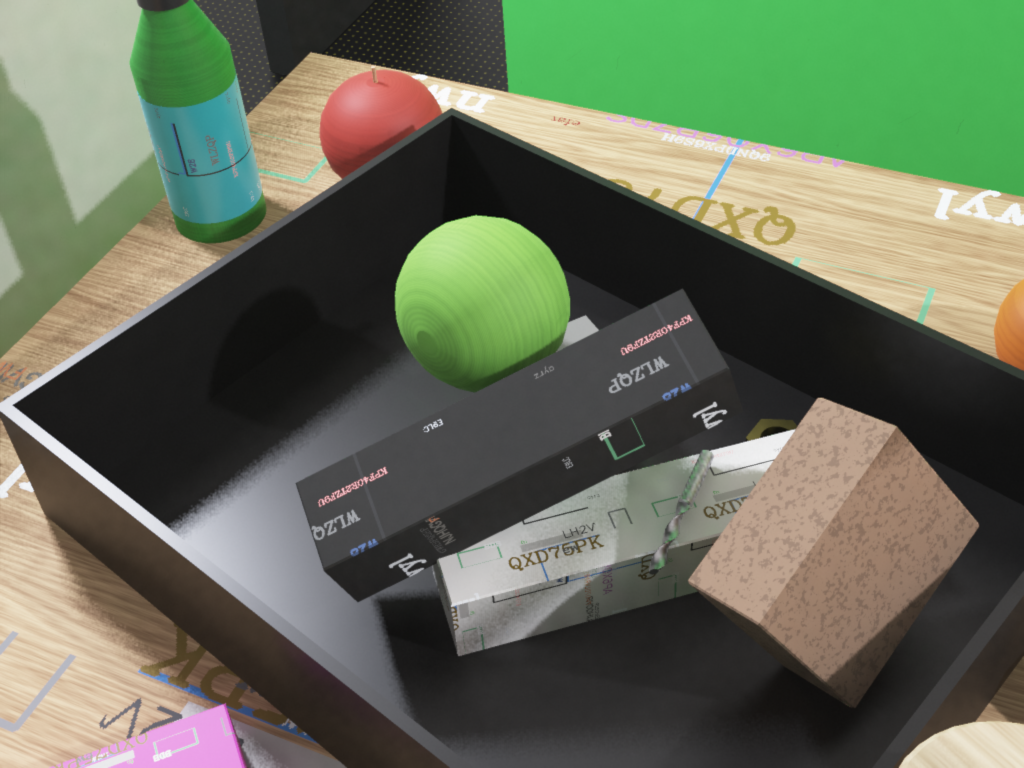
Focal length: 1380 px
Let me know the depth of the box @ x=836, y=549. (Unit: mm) 522 millimeters
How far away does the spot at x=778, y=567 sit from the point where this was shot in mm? 519 millimeters
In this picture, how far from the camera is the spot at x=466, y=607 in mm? 577 millimeters
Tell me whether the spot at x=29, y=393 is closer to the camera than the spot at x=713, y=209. yes
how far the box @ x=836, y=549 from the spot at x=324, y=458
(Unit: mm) 273 millimeters
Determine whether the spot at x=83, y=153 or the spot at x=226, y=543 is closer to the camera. the spot at x=226, y=543
